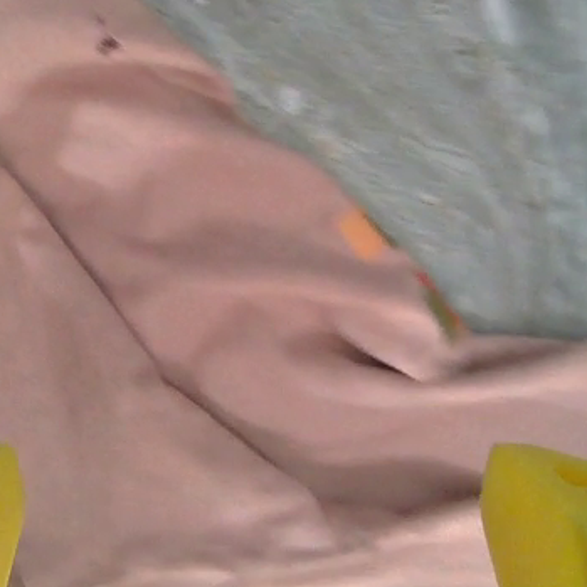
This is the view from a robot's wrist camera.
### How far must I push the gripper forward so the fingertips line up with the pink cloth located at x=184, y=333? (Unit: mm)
Approximately 141 millimetres

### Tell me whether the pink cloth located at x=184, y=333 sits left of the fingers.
Yes

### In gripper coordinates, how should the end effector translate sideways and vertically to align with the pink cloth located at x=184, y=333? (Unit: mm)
Left: 25 millimetres; down: 71 millimetres

